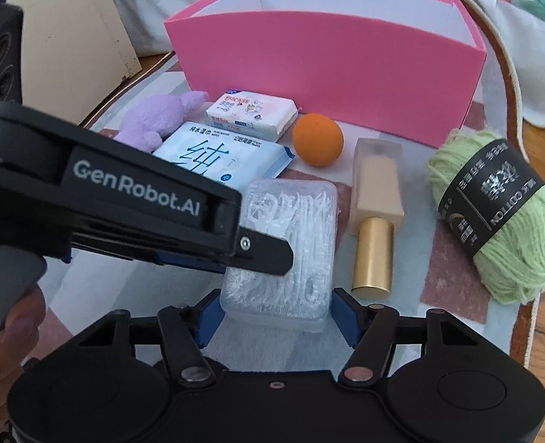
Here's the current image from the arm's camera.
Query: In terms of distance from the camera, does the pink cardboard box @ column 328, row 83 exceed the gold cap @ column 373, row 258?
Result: yes
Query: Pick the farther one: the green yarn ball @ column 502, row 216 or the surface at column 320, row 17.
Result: surface at column 320, row 17
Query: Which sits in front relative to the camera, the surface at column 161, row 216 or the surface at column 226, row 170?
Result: surface at column 161, row 216
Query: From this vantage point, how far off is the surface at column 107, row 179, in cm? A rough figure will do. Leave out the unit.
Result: 6
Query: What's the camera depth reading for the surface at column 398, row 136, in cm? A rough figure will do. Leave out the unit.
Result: 23
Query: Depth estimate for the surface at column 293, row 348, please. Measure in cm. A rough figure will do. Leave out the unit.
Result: 15
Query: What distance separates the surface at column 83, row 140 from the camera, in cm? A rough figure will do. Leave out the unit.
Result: 5
